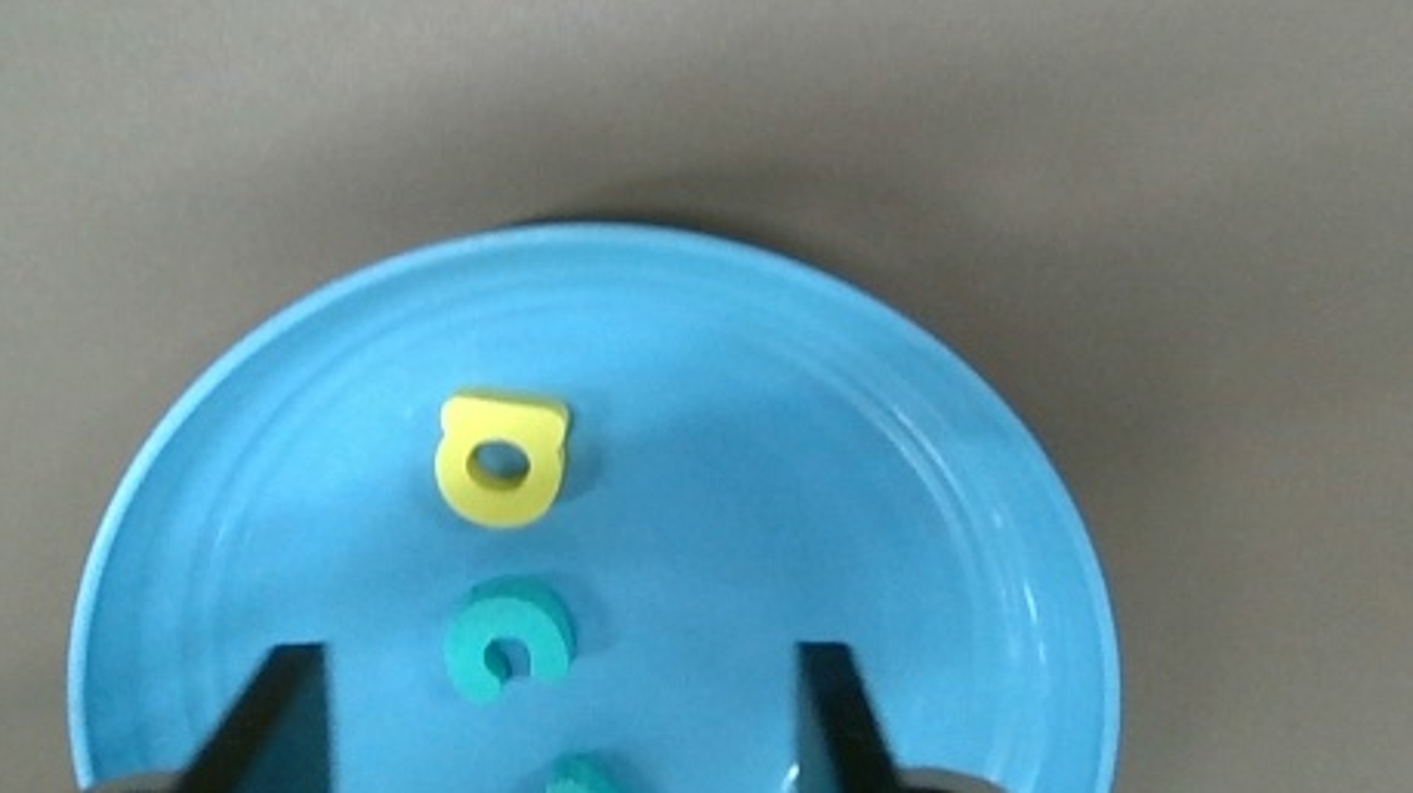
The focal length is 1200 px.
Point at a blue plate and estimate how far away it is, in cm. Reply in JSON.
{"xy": [788, 470], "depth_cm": 23.1}
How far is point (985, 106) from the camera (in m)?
0.224
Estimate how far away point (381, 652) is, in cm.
24.0
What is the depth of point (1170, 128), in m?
0.225
